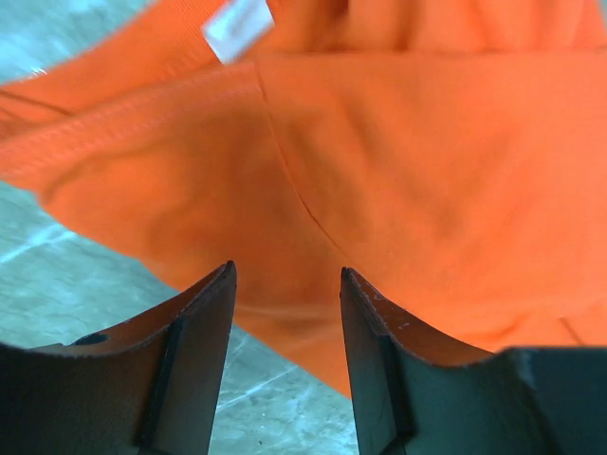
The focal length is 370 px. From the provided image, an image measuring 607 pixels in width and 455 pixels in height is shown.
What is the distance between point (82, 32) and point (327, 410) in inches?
9.39

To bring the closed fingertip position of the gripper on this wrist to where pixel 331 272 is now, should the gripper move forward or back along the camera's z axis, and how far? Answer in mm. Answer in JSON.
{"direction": "forward", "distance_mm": 29}

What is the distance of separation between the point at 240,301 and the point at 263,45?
0.368 feet

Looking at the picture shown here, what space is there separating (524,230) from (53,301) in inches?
9.09

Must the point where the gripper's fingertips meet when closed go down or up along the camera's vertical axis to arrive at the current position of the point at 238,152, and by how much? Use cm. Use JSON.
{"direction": "up", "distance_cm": 4.9}

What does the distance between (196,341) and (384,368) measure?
2.00 inches

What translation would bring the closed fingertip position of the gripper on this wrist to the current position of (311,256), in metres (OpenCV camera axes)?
(0.010, -0.005, 0.024)

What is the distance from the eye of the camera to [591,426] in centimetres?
2.9

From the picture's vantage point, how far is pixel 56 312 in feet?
0.564

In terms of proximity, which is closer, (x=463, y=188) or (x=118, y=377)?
(x=118, y=377)

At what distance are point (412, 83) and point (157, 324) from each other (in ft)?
0.411

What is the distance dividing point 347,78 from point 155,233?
10.0cm

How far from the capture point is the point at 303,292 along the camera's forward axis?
179 mm

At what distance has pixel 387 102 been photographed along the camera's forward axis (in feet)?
0.480

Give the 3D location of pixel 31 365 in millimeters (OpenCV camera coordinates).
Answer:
(-32, 16, 43)

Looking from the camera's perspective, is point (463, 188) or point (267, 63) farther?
point (463, 188)

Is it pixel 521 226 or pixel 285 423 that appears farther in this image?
pixel 285 423

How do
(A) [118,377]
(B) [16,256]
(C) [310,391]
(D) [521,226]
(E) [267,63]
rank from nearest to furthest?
(A) [118,377]
(E) [267,63]
(B) [16,256]
(D) [521,226]
(C) [310,391]

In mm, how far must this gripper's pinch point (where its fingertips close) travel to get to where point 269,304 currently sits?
37

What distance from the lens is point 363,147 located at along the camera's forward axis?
0.494ft

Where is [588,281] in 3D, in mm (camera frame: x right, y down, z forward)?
(167, 30, 214)

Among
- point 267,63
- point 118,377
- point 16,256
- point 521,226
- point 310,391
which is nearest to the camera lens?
point 118,377

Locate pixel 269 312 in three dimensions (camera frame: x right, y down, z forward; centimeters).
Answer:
(-1.6, 4.1, 18.3)

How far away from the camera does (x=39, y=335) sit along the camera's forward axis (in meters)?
0.175

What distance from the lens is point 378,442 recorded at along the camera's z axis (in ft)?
0.255

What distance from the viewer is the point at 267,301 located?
0.179 m

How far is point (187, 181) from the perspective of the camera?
14.9cm
